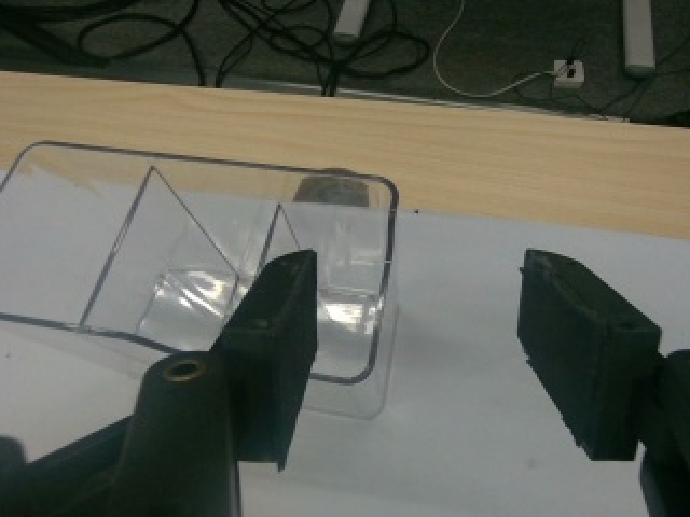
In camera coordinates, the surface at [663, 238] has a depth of 23.4 centimetres.
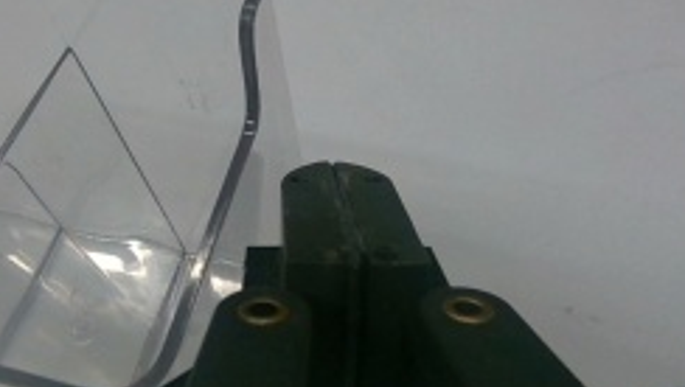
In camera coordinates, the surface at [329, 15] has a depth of 23.3 centimetres.
